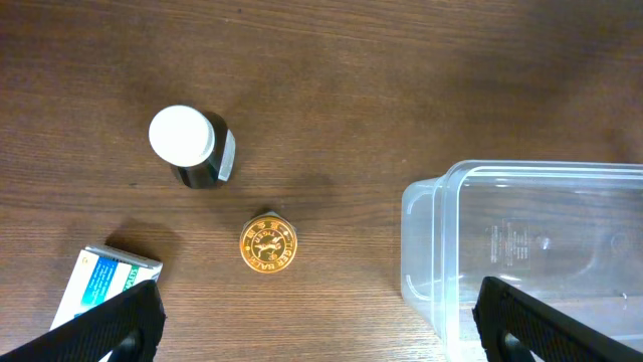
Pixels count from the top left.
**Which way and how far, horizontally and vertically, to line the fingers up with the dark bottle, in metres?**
left: 0.065 m and up: 0.020 m

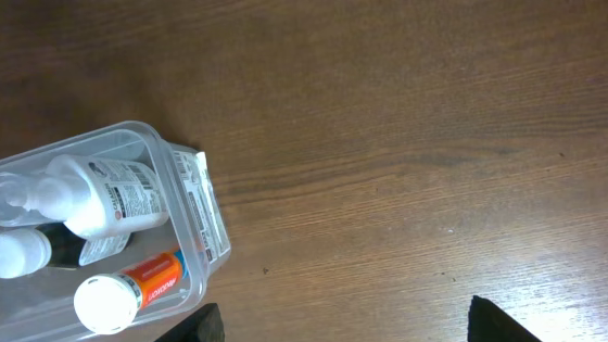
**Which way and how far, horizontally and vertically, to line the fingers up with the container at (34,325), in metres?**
left: 0.300 m and down: 0.194 m

